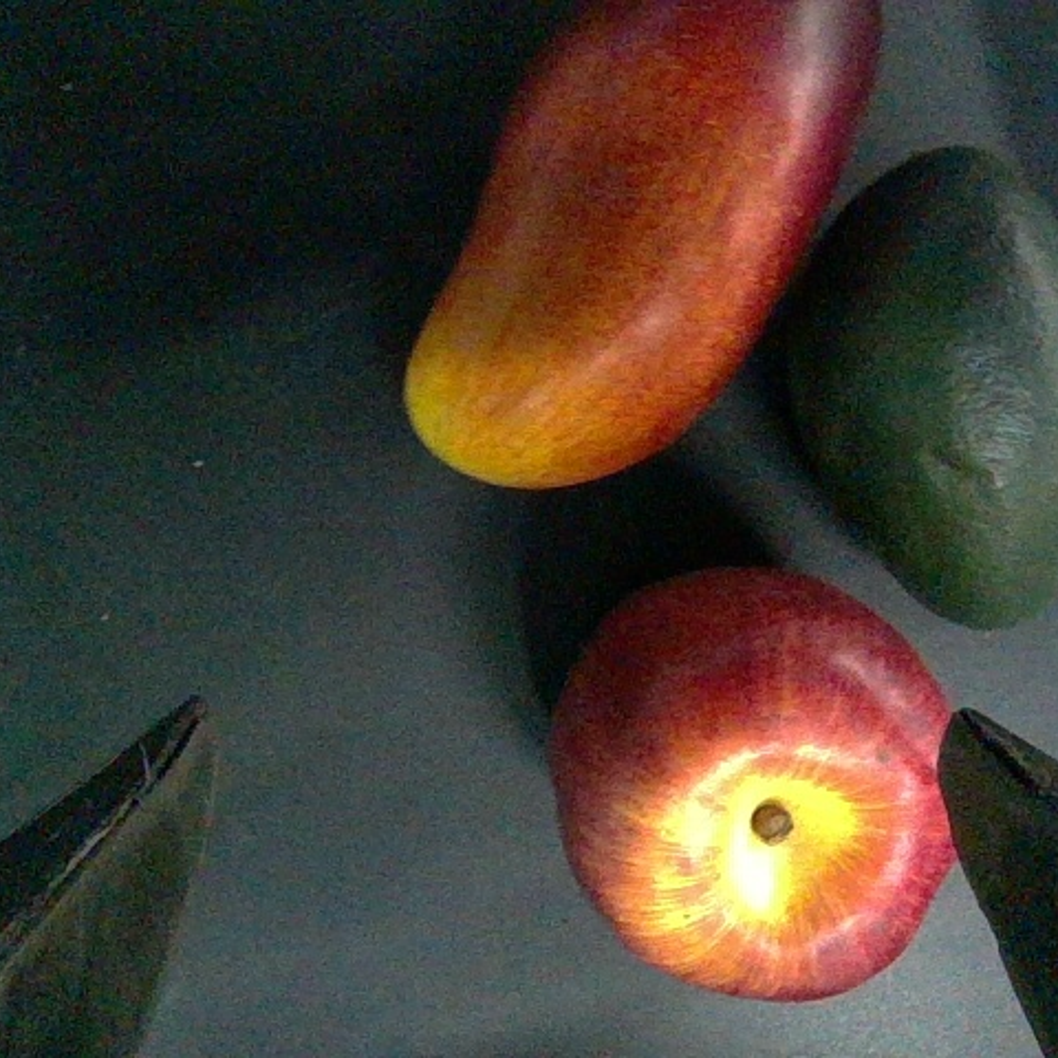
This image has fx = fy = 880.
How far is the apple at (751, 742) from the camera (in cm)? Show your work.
True span ≈ 7.3 cm
Edge pixels: (751, 569), (751, 997)
Apparent span = 997 - 569 = 428 px
Depth = focal length * true span / apparent span = 880 * 7.3 / 428 = 15.0 cm
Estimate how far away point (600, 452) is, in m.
0.157
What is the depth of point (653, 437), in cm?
15.8
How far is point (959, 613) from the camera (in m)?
0.177
